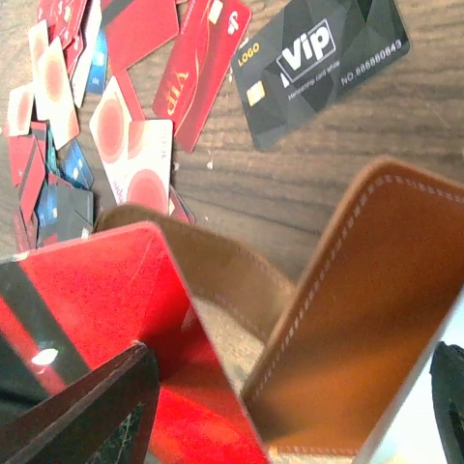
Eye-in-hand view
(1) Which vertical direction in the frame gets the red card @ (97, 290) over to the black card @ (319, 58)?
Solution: up
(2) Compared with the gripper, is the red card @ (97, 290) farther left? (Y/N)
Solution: Y
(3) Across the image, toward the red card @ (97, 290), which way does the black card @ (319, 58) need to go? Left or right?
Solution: left
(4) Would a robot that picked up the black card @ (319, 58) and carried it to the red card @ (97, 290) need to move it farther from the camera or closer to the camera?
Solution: closer
